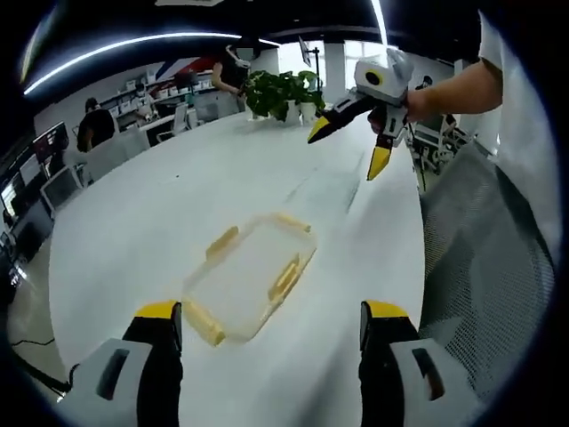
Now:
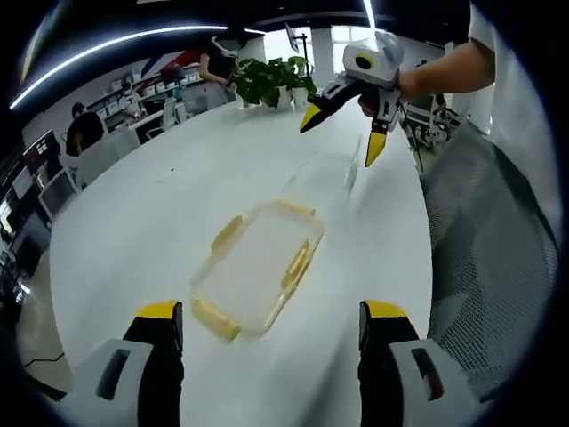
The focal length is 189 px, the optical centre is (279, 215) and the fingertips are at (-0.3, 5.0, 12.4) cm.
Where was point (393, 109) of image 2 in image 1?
[399, 125]
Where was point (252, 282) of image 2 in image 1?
[242, 291]
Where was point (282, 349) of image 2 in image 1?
[270, 355]
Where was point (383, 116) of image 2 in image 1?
[389, 132]
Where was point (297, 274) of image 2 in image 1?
[285, 287]
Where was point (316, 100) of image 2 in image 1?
[325, 114]
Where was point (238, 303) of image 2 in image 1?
[227, 309]
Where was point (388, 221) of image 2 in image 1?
[383, 239]
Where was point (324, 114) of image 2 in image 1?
[333, 127]
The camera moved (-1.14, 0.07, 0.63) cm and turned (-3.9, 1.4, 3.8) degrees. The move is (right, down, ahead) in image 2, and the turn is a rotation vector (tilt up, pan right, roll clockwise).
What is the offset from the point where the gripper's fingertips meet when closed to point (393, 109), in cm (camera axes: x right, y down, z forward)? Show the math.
Same point in image 1: (399, 125)
Lens distortion: too large to triangulate
Depth ≈ 19.7 cm
Right of the camera ≈ 16.0 cm
Down from the camera ≈ -14.8 cm
Offset = (right, down, depth) - fingertips = (16.0, -14.8, 19.7) - (-0.3, 5.0, 12.4) = (16.3, -19.8, 7.3) cm
Between the fingers? no
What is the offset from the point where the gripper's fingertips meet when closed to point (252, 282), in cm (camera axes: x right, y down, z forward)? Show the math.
Same point in image 1: (242, 291)
Lens distortion: small
With the camera's turn undone = (242, 291) rotated by (3.9, -1.4, -3.8) degrees = (243, 279)
Shift in x = 243 - 252 = -9 px, too small to triangulate
Depth ≈ 20.5 cm
Right of the camera ≈ -3.1 cm
Down from the camera ≈ 7.6 cm
Offset = (right, down, depth) - fingertips = (-3.1, 7.6, 20.5) - (-0.3, 5.0, 12.4) = (-2.8, 2.6, 8.1) cm
Between the fingers? no
